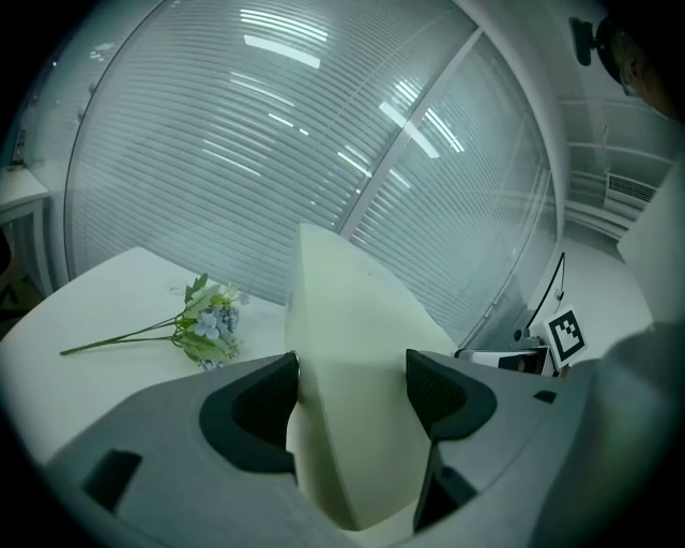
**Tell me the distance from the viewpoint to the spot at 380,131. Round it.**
About 33 cm.

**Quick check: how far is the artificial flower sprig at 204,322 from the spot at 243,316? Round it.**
About 15 cm.

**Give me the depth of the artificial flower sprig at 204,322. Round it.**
About 17 cm.

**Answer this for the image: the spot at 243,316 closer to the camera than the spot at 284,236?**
Yes.

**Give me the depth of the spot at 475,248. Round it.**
About 59 cm.

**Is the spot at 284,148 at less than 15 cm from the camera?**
No.

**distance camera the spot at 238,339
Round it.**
About 26 cm.

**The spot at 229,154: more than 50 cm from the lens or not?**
No.

